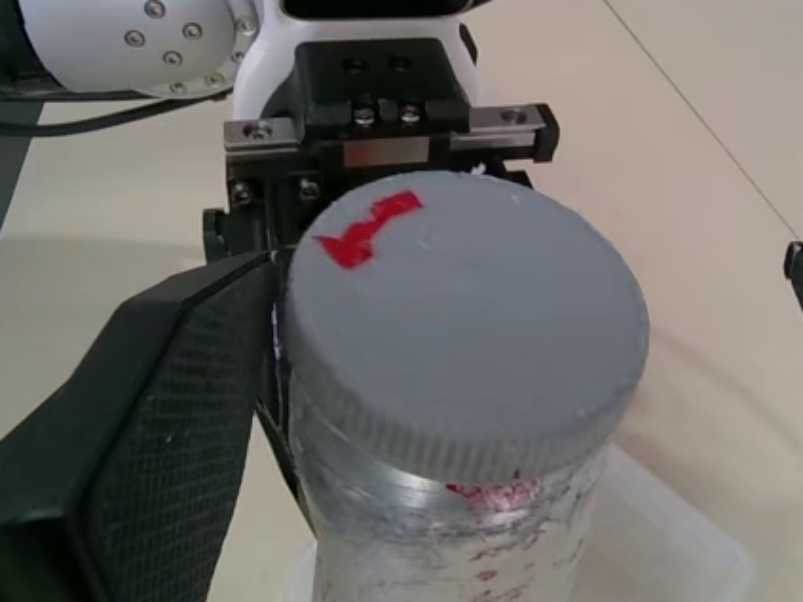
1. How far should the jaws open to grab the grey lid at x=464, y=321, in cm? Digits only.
4.5
